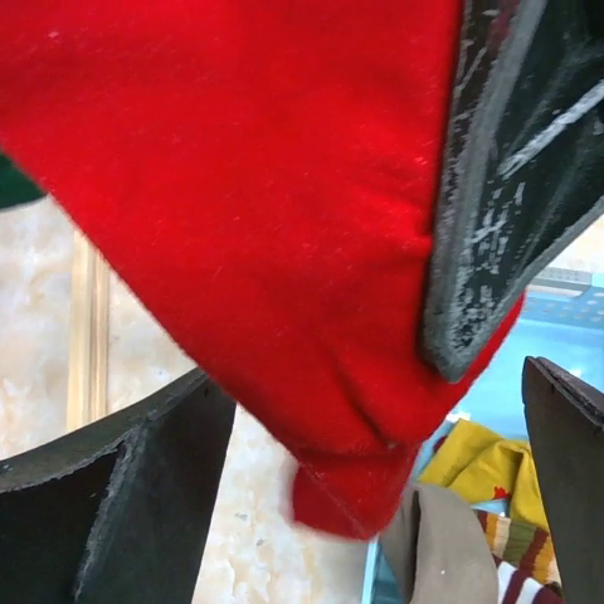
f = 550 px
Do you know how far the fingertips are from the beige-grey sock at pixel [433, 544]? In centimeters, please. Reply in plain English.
From the fingertips, the distance to the beige-grey sock at pixel [433, 544] comes to 23.2 cm.
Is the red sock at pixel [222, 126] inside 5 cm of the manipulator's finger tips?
no
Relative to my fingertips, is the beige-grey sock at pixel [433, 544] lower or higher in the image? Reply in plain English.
The beige-grey sock at pixel [433, 544] is lower in the image.
